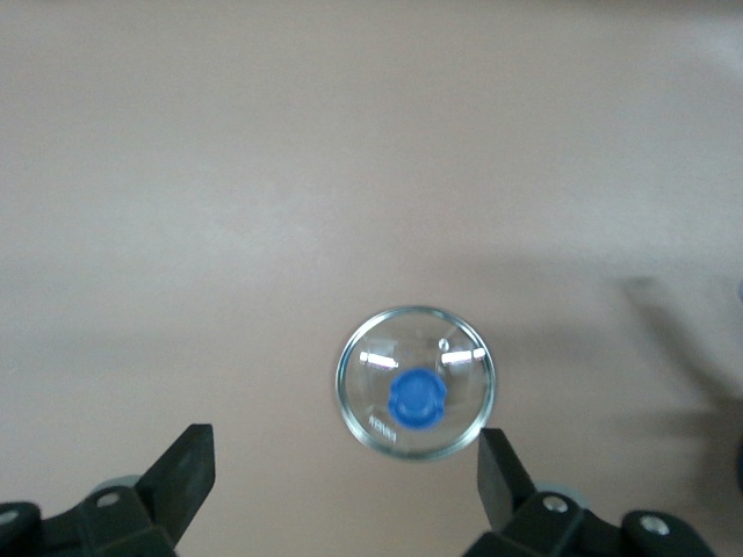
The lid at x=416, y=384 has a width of 17.2 cm.
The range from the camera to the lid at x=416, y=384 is 43.9 cm.
